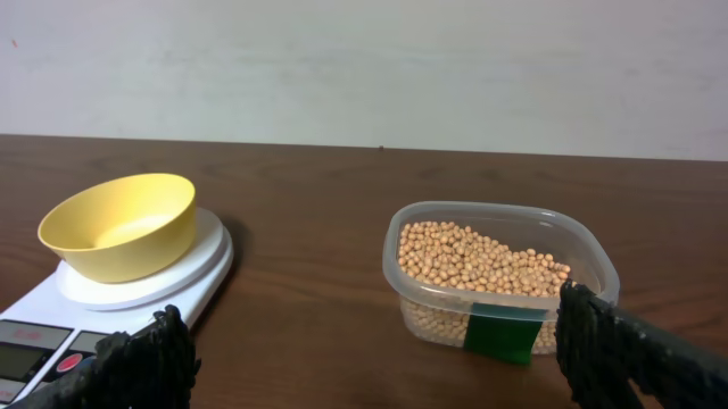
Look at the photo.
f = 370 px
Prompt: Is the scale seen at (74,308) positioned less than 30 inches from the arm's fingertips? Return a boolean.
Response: true

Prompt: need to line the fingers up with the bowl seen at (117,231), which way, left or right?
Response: left

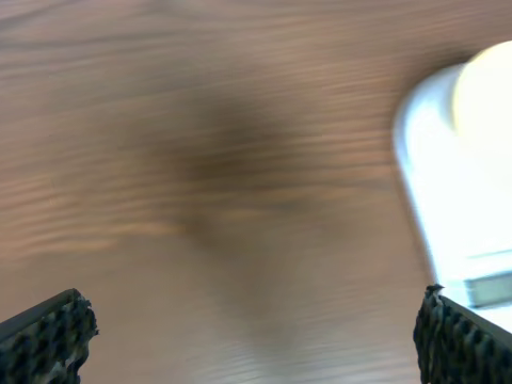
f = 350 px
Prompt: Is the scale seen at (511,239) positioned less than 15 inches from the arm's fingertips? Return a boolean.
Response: true

